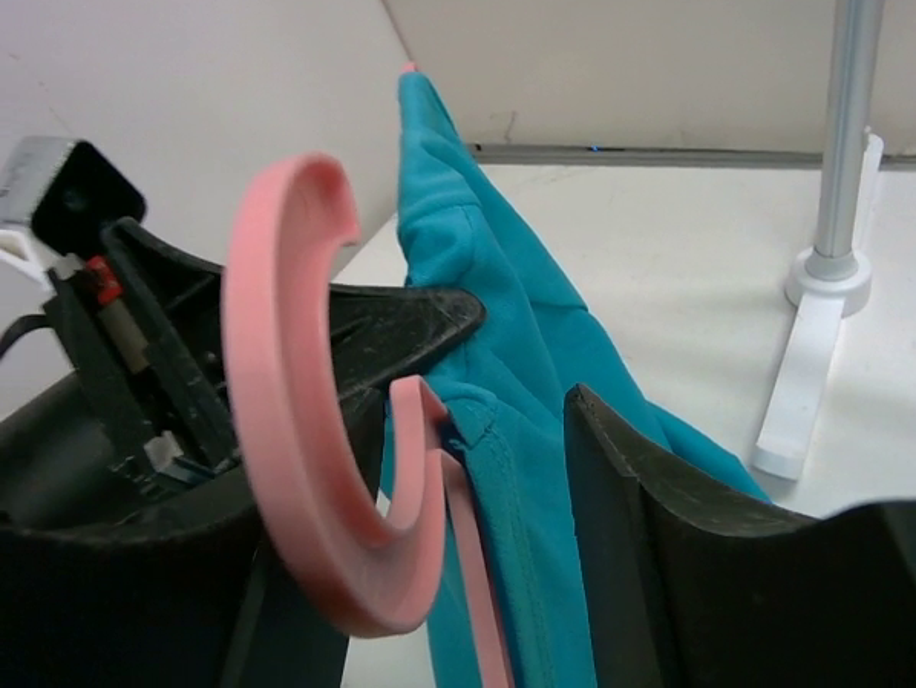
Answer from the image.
**Question:** Compute the distance from the fingertips to the cloth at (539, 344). A rough figure will do.
**Answer:** 6cm

